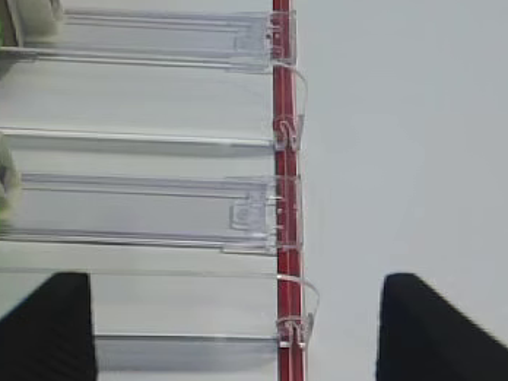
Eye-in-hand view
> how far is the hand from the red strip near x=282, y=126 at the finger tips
24.9 cm
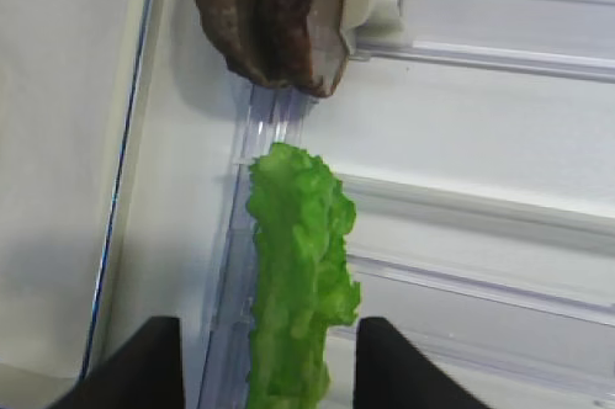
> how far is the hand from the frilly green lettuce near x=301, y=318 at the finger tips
2.4 cm
